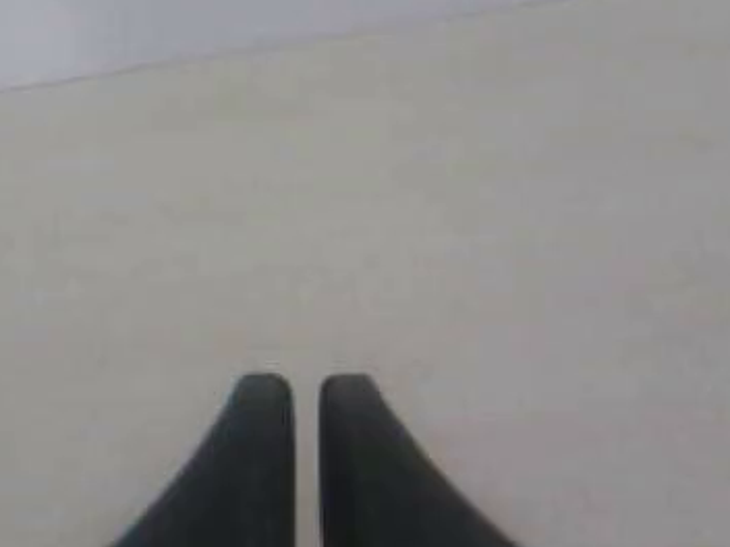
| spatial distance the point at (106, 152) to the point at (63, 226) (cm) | 7.0 |
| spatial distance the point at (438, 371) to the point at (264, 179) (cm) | 16.7 |
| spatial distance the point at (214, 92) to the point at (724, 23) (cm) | 29.0 |
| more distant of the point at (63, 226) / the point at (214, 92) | point at (214, 92) |
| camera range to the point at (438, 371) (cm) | 38.1 |
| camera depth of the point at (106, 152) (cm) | 54.5 |
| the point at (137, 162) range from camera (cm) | 53.3 |
